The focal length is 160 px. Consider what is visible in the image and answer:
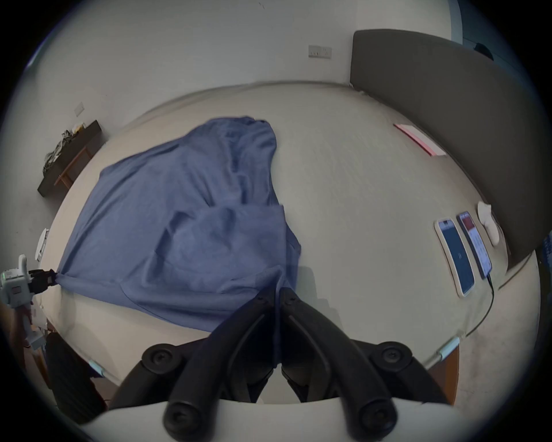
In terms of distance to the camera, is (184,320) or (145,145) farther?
(145,145)

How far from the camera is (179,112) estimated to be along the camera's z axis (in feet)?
2.075

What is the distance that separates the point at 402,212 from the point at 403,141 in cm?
34.6

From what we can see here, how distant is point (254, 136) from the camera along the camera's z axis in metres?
0.341

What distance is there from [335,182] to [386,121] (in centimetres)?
49.9

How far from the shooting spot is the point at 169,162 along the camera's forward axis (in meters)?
0.304

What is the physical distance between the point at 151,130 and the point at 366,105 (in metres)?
1.030

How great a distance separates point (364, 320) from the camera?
147 millimetres

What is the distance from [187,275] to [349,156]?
14.36 inches

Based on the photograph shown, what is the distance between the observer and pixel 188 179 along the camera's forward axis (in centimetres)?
26.8

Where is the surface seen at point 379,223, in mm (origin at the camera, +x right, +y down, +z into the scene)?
(158, 3, 217)

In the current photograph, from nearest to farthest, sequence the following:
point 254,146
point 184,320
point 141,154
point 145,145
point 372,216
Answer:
point 184,320
point 372,216
point 254,146
point 141,154
point 145,145

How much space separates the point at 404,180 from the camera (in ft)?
0.891

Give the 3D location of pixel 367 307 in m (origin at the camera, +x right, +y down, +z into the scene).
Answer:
(0.107, 0.101, 0.155)

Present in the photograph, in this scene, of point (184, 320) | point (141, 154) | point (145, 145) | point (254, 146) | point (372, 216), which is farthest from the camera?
point (145, 145)

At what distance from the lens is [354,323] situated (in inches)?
5.78

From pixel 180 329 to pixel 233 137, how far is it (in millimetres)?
368

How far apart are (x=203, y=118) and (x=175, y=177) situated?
1.258ft

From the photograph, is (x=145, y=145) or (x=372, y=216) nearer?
(x=372, y=216)

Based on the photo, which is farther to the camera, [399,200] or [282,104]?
[282,104]

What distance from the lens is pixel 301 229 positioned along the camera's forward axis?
0.219m

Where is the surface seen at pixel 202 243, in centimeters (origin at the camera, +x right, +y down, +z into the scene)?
(-9.1, 2.7, 19.0)

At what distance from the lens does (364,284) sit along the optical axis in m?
0.170
